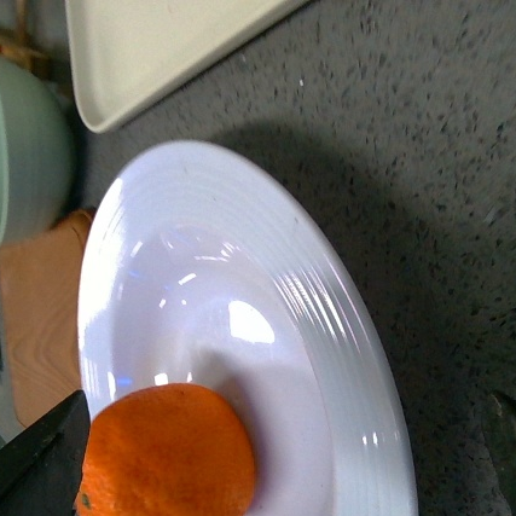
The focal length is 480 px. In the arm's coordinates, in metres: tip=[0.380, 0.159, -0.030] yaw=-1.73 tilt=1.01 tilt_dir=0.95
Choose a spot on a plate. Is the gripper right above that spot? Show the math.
Plate: at (357, 400)
Going straight down, the gripper lands at: (365, 380)
Offset right in the picture ≈ -0.003 m
Offset up in the picture ≈ -0.007 m
Picture right, in the arm's axes = (cos(yaw), sin(yaw)) = (cos(-1.73), sin(-1.73)) = (-0.159, -0.987)
Picture up, in the arm's axes = (-sin(yaw), cos(yaw)) = (0.987, -0.159)
Move = offset right * picture right + offset up * picture up = -0.003 * (-0.159, -0.987) + (-0.007) * (0.987, -0.159) = (-0.006, 0.004) m
Goal = tip + move = (0.380, 0.159) + (-0.006, 0.004) = (0.374, 0.163) m
Distance to move = sqrt((-0.006)^2 + 0.004^2) = 0.007 m
Lined up (within 0.02 m)? 0.007 < 0.02, so yes
